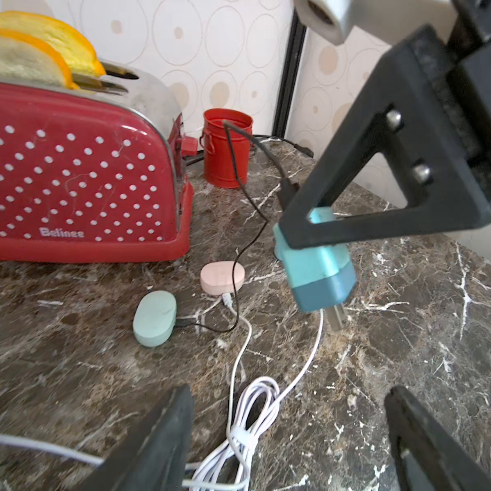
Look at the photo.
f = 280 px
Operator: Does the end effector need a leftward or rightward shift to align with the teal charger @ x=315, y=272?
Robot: Right.
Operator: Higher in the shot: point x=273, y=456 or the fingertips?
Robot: The fingertips.
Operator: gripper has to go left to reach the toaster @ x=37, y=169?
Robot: Yes.
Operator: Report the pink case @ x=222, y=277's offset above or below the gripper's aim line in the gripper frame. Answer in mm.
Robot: 115 millimetres down.
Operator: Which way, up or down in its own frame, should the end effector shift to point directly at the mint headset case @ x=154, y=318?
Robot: Down.
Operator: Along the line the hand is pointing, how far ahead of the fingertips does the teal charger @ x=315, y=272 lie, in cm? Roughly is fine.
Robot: Around 5 centimetres.
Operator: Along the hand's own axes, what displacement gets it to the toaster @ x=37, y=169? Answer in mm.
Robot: 251 millimetres left, then 27 millimetres up, then 217 millimetres forward.
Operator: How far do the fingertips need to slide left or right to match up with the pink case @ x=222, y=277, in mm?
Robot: 85 millimetres left.
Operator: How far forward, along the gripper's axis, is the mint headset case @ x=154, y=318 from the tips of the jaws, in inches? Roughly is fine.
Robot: Around 7 inches.
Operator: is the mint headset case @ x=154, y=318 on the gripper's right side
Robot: No.
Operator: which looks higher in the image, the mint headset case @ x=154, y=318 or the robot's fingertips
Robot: The mint headset case @ x=154, y=318.
